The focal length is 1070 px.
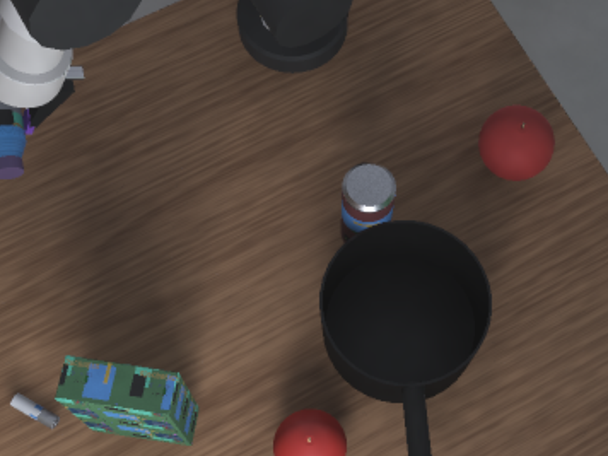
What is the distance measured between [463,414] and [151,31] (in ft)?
1.864

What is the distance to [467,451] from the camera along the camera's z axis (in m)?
1.089

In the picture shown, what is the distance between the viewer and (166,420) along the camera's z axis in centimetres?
97.1

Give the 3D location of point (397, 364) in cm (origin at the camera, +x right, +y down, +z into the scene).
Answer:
(9.7, 14.3, 111.8)

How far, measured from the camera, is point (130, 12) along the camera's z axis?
0.901 meters

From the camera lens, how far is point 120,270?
1.165 metres

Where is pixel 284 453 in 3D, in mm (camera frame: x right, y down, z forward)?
(-19, 217, 1036)

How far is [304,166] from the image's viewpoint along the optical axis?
1.204m

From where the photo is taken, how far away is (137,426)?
1027 millimetres

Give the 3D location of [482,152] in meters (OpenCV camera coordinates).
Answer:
(0.194, -0.082, 1.158)

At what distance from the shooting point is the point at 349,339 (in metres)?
1.129

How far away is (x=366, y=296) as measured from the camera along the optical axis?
3.756 ft

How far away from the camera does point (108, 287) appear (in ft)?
3.803
